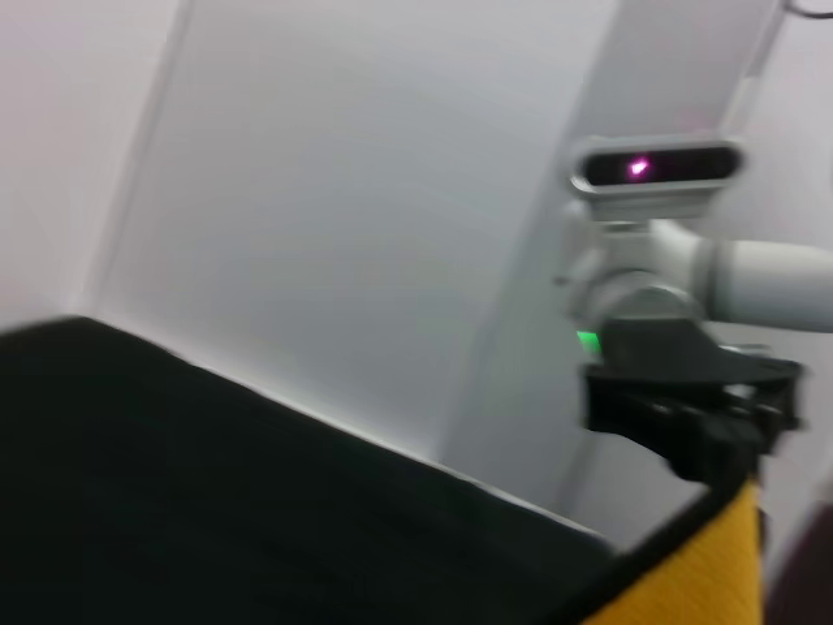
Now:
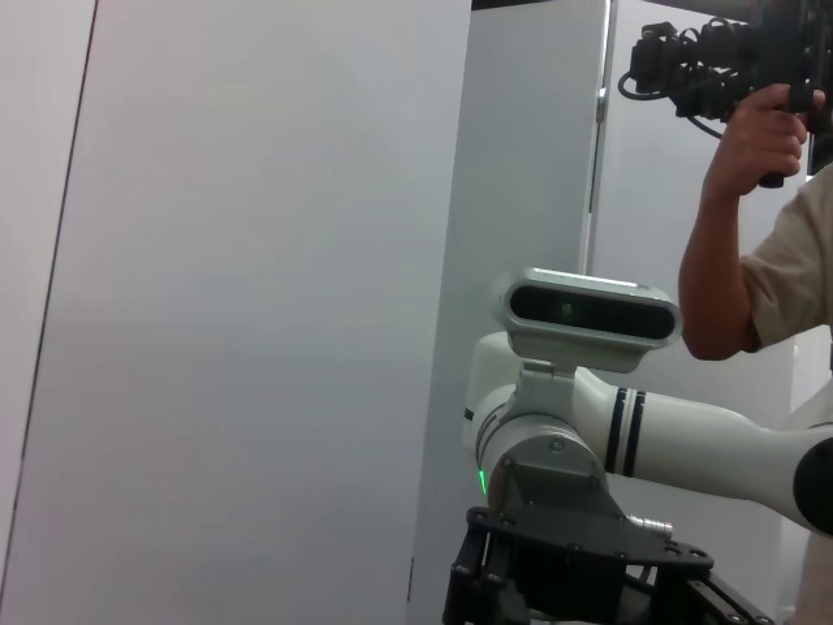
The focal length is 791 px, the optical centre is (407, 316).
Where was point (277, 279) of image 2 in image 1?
[465, 18]
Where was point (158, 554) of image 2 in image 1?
[289, 257]
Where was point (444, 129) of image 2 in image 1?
out of view
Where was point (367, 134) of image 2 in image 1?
out of view
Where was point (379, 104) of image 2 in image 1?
out of view
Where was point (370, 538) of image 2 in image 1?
[483, 301]
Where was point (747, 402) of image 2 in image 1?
out of view
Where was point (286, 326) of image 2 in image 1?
[461, 71]
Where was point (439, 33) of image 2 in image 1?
out of view
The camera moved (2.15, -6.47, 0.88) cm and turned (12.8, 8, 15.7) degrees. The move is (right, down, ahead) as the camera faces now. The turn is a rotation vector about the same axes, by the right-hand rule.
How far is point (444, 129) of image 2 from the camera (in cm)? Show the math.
Same point in image 1: out of view, so can't triangulate
Depth by eye: about 83.0 cm
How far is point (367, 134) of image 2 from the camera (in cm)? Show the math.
Same point in image 1: out of view, so can't triangulate
Depth by eye: about 82.4 cm
